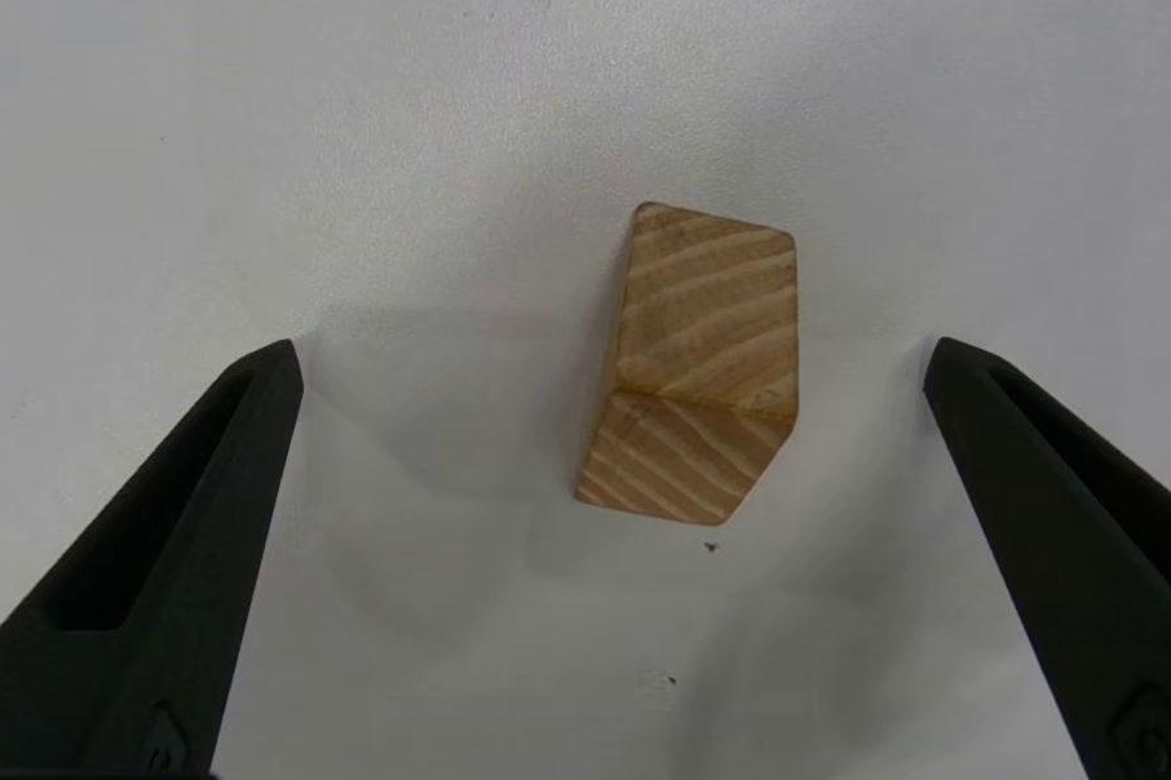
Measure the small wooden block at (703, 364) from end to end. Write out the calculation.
True size ~ 4.7 cm
Edge pixels: (672, 518), (734, 220)
Size in pixels = sqrt((734 - 672)**2 + (518 - 220)**2) = 304 px
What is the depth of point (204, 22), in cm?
12.2
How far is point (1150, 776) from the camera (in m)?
0.078
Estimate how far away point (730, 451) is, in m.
0.116
